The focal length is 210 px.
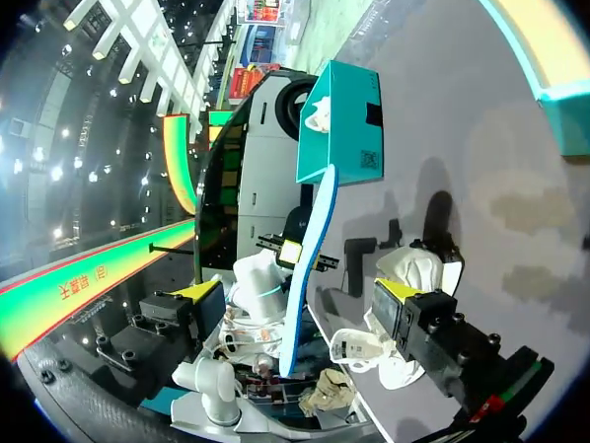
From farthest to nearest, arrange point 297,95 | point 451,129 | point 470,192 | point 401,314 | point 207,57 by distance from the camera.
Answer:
1. point 207,57
2. point 297,95
3. point 451,129
4. point 470,192
5. point 401,314

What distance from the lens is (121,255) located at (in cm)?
457.6

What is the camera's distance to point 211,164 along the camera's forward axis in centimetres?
256.2

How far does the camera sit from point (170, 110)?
5656mm

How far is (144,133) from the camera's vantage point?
4.922 meters

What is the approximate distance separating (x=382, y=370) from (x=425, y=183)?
35.3 centimetres

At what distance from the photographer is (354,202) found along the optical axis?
23.81 inches

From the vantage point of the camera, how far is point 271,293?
518mm

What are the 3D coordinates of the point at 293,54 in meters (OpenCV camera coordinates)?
(-0.068, -4.851, 4.698)

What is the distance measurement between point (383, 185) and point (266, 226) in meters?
2.332

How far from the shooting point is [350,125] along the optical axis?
0.424 meters

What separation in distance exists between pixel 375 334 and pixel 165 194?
7342 millimetres

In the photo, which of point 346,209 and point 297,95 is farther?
point 297,95

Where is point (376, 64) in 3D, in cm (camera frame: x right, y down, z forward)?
(22.4, -42.9, 42.4)

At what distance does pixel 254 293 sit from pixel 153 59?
7586mm

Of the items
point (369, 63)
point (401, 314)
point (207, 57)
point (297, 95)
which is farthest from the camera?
point (207, 57)

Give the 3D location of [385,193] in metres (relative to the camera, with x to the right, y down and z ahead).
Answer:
(0.207, -0.062, 0.446)

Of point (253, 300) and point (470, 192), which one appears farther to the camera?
point (253, 300)

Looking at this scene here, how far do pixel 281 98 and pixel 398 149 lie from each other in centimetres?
268.1

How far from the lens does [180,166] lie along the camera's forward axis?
5857 millimetres

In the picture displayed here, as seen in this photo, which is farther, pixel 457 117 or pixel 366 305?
pixel 366 305

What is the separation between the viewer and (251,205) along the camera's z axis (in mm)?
2641

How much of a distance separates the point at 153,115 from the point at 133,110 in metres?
0.891
